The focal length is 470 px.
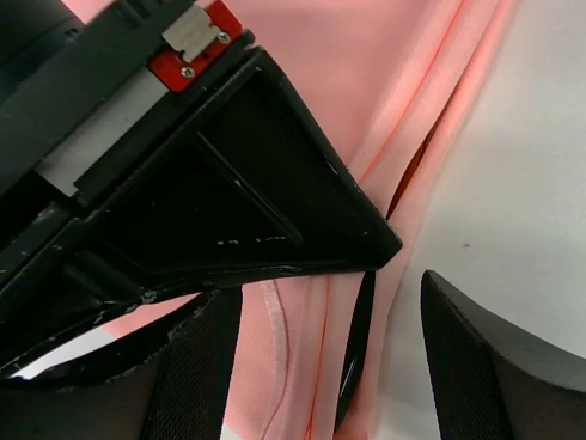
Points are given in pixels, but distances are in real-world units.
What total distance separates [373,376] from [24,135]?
0.13 m

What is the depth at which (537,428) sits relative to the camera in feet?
0.20

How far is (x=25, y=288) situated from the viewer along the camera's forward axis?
9.7cm

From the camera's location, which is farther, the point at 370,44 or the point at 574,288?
the point at 370,44

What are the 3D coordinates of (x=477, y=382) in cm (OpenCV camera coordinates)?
(3.6, 3.1, 8.7)

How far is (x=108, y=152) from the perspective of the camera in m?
0.10

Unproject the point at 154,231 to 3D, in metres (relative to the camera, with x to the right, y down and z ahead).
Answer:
(-0.033, 0.003, 0.116)

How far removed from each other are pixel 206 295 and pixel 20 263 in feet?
0.15

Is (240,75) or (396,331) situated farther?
(396,331)

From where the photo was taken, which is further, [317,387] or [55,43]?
[317,387]

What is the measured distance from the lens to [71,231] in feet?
0.32

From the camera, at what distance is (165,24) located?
9.2 cm

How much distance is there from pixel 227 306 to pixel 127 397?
61mm

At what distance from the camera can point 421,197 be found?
0.16 metres

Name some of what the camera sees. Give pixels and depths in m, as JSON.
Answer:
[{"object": "red tag", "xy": [208, 29], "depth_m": 0.095}]

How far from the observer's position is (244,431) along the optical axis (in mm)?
195

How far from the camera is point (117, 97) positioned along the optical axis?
0.09 metres

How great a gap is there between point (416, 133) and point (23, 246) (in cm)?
12.2
